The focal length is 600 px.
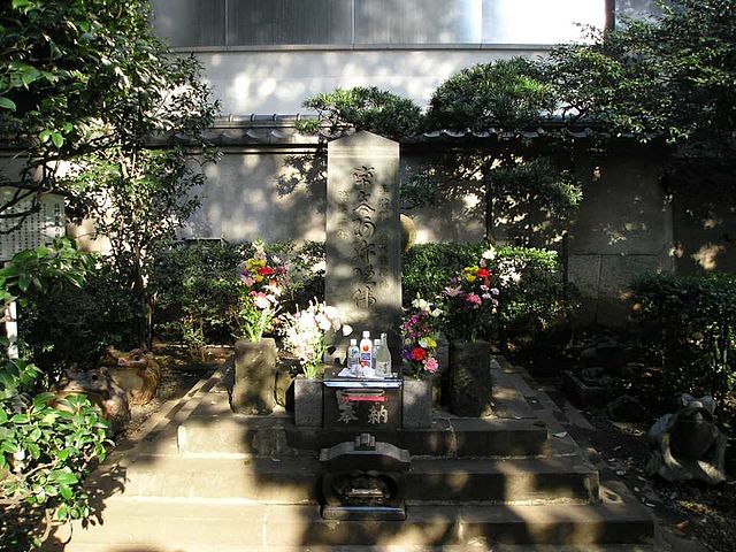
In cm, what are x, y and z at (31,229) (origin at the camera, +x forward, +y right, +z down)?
(637, -359, -50)

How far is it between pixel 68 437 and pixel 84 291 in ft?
18.3

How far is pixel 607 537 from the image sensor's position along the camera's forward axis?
15.4 ft

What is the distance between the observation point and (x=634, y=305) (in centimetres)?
1091

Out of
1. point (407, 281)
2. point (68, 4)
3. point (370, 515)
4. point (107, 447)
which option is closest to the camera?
point (68, 4)

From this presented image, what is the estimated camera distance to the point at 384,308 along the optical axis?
258 inches

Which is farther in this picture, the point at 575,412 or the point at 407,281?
the point at 407,281

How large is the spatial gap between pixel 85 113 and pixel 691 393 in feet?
24.4

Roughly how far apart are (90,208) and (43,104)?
4.98 metres

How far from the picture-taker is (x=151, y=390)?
7.84m

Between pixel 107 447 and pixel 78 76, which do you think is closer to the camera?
pixel 78 76

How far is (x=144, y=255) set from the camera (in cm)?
908

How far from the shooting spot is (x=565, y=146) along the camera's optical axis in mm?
10453

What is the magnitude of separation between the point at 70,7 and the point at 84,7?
48 centimetres

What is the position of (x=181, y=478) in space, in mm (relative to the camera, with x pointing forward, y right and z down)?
(5109, -1598, 1735)

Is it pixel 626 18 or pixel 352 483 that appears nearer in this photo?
pixel 352 483

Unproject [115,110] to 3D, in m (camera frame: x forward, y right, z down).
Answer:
(6.08, -2.57, -1.68)

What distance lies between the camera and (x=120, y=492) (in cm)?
507

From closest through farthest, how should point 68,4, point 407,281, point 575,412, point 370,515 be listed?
point 68,4 < point 370,515 < point 575,412 < point 407,281

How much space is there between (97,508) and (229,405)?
1.67 meters

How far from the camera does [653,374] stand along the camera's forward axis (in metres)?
8.91

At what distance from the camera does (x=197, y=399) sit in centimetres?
684

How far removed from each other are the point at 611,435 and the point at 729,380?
1766 mm
